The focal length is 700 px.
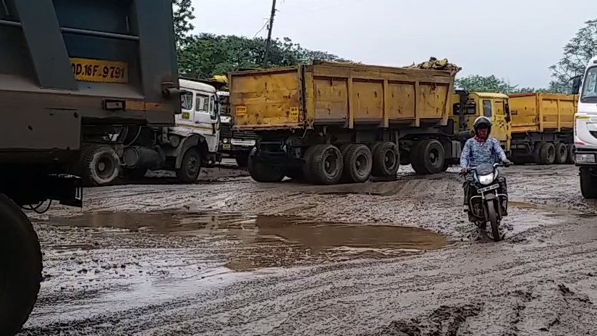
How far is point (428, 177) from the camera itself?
62.0 feet

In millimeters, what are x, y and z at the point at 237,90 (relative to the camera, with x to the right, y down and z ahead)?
(-1463, -1875, 16880)

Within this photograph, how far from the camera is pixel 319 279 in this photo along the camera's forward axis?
6151mm

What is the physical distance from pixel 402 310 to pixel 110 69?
2.60 m

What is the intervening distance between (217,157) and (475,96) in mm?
8458

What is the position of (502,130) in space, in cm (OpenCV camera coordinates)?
(703, -128, 2381)

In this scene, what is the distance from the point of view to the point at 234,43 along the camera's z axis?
3378 cm

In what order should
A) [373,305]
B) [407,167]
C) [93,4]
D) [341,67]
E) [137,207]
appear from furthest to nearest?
[407,167] → [341,67] → [137,207] → [373,305] → [93,4]

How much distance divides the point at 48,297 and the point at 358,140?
12598mm

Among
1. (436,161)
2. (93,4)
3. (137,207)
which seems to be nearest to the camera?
(93,4)

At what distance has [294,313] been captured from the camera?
16.2ft

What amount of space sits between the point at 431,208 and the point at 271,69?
5916 millimetres

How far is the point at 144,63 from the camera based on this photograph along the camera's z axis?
14.2 feet

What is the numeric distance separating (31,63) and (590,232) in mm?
7545

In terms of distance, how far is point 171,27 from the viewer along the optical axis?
4.51 m

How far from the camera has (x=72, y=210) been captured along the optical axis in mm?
11502

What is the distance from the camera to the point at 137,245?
8.16 m

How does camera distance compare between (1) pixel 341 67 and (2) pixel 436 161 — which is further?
(2) pixel 436 161

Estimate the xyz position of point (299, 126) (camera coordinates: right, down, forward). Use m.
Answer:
(0.02, -0.94, 15.70)

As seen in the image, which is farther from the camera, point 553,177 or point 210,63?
point 210,63

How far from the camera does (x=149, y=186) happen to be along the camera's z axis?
16044 millimetres

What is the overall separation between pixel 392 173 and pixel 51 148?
48.5 feet

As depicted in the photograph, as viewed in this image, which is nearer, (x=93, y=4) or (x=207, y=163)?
(x=93, y=4)
